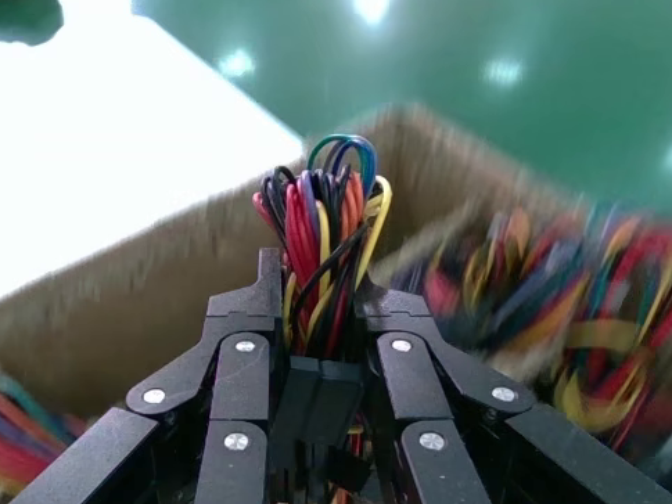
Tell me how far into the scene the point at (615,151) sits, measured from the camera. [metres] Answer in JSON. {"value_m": 2.04}
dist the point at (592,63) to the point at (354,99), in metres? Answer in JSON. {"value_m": 0.95}
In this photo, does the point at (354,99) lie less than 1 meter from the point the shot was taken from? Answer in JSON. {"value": false}
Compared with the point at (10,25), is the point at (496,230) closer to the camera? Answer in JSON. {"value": true}
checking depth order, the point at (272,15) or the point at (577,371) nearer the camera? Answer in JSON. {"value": "point at (577,371)"}
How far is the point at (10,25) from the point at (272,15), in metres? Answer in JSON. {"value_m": 1.14}
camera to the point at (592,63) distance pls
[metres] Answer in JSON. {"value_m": 2.41}
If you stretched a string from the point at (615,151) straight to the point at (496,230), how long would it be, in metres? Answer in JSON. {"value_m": 1.89}
